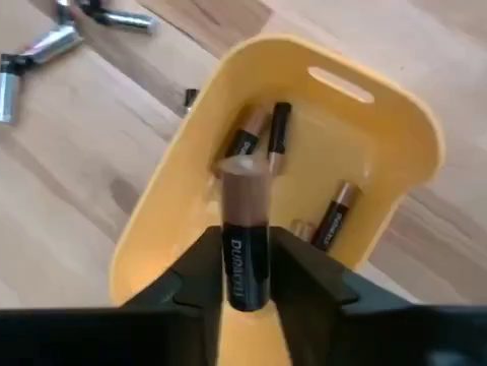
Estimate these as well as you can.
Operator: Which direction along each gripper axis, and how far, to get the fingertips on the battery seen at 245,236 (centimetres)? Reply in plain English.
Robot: Looks like 0.4 centimetres to the left, 1.3 centimetres up and 2.0 centimetres back.
